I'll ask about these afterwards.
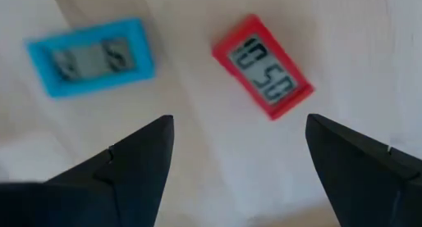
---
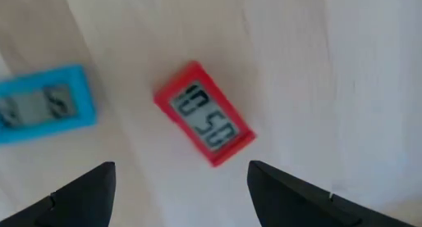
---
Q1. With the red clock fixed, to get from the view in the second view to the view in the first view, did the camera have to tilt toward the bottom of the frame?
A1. yes

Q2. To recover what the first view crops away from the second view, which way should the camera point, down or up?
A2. up

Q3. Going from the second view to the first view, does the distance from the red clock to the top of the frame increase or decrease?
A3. decrease

